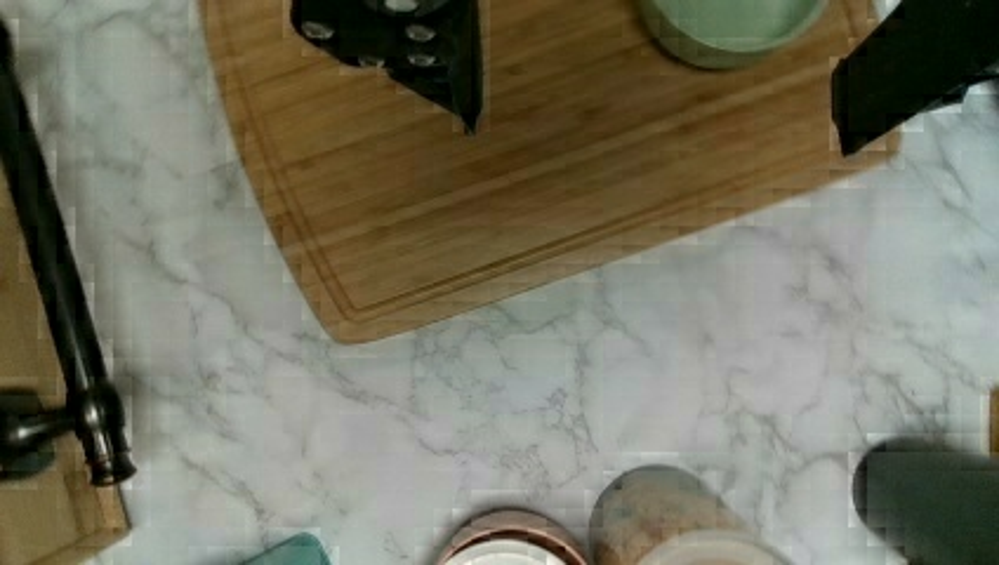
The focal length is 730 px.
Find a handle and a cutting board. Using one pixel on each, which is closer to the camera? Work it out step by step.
Handle: at (53, 293), depth ≈ 40.6 cm
Cutting board: at (531, 177), depth ≈ 48.4 cm
Compare the depths: 40.6 < 48.4
Answer: handle
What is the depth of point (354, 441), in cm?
49.4
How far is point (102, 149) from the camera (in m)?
0.498
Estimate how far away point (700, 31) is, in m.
0.448
